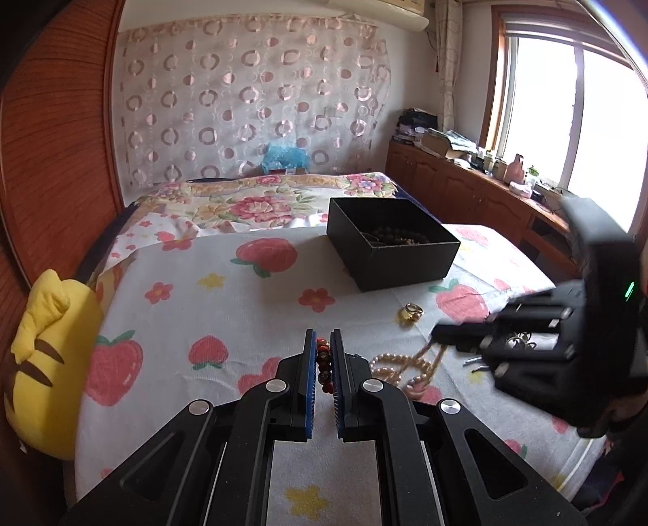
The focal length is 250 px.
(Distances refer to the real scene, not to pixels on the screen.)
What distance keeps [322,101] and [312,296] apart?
2037 mm

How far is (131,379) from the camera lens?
150 mm

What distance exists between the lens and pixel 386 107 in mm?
1827

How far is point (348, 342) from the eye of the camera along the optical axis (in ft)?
0.702

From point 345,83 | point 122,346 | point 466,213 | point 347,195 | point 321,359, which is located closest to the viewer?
point 321,359

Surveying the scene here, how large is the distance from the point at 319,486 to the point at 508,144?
2.339 metres

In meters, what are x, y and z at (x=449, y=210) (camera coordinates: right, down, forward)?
(0.894, -0.460, 1.568)

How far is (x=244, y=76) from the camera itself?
1374mm

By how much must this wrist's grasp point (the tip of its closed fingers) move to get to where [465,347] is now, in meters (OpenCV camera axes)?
(0.101, 0.017, 0.021)

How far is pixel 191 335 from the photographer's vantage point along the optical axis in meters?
0.199

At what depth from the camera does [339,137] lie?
1.909 meters

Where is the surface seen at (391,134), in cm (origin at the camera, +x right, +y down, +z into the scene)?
(64.2, -132.9, 201.9)

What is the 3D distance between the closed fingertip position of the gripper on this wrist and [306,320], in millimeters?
100

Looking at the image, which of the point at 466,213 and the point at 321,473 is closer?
the point at 321,473

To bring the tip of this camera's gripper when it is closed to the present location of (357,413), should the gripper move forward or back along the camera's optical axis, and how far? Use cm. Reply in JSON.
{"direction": "back", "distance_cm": 5.9}

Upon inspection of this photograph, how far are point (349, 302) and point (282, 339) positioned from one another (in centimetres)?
8.1

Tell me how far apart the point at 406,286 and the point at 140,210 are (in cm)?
113.4

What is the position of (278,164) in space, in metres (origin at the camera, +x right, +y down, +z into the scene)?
(-0.361, -0.874, 1.812)

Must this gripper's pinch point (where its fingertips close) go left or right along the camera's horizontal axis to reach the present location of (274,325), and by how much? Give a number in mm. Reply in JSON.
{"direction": "left", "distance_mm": 44}

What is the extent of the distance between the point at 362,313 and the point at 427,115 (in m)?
2.273

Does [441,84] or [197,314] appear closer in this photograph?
[197,314]

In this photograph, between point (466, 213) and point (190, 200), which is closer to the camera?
point (190, 200)

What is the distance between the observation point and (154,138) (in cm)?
141.7

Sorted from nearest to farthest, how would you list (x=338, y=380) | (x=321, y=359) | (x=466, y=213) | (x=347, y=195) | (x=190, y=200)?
(x=338, y=380) < (x=321, y=359) < (x=190, y=200) < (x=347, y=195) < (x=466, y=213)

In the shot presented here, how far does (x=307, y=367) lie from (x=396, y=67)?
8.205ft

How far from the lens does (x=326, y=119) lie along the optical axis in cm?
179.5

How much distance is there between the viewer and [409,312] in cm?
24.1
